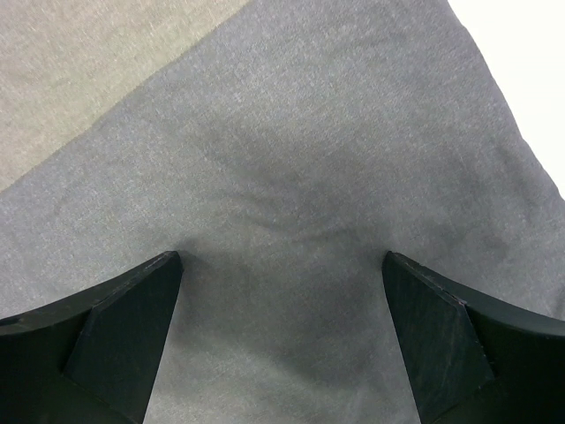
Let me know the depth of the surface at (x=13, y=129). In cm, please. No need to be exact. About 15 cm.
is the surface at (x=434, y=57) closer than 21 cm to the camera Yes.
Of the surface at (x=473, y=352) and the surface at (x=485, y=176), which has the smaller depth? The surface at (x=473, y=352).
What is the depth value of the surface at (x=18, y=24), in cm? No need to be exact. About 14 cm.
